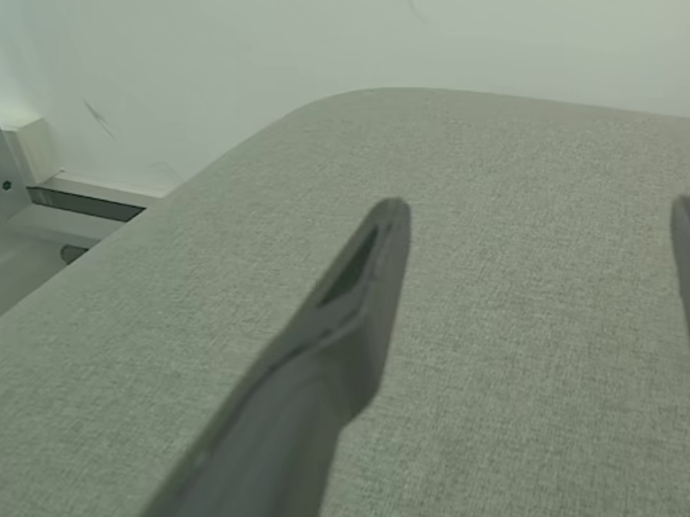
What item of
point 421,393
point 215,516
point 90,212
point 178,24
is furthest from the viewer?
point 90,212

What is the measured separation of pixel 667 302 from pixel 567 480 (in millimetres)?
98

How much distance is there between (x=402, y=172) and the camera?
40.8 centimetres

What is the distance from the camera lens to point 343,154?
1.452 ft

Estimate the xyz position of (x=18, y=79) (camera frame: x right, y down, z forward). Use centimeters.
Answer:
(-46.1, -26.2, 106.6)

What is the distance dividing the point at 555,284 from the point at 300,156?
21.9 centimetres

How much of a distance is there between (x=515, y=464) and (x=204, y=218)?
24.7 centimetres

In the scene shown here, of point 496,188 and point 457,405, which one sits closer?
point 457,405

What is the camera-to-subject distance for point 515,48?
642mm

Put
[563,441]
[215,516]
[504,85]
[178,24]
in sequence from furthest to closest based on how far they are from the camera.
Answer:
1. [178,24]
2. [504,85]
3. [563,441]
4. [215,516]

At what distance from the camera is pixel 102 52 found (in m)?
0.95

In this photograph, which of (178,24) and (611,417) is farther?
(178,24)

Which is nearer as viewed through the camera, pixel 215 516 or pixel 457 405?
pixel 215 516

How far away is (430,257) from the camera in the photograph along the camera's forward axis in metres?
0.33

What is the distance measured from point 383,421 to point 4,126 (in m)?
1.00

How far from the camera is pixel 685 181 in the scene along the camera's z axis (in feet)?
1.12

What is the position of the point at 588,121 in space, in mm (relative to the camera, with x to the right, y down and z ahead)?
(167, -96, 428)

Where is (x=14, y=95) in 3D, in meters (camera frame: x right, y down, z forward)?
(-0.474, -0.243, 1.088)

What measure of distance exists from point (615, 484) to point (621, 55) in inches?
19.64

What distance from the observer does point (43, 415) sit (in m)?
0.30

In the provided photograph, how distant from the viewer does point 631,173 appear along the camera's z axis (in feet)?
1.17

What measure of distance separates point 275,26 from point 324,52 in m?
0.07

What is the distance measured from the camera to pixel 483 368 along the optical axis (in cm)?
26.1
